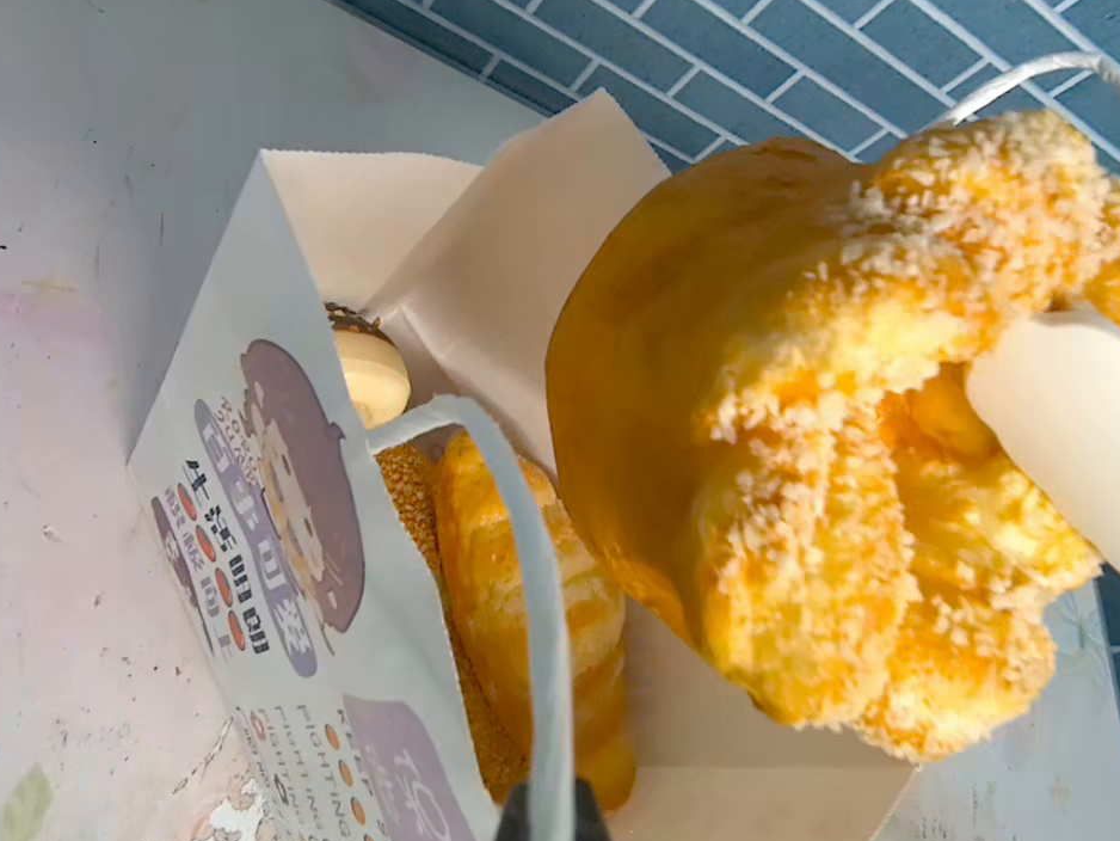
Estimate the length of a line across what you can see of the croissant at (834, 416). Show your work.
Real span ≈ 9.3 cm
Edges: (753, 699), (915, 138)
Span in pixels = √((915 − 753)² + (699 − 138)²) = 584 px
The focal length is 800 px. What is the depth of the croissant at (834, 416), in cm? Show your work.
Depth = focal length × real span / span in pixels = 800 × 9.3 / 584 = 12.7 cm
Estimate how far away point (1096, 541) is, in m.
0.16
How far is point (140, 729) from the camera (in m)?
0.36
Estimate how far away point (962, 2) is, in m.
0.55
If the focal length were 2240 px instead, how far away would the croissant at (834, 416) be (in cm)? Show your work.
Depth = focal length × real span / span in pixels = 2240 × 9.3 / 584 = 35.7 cm
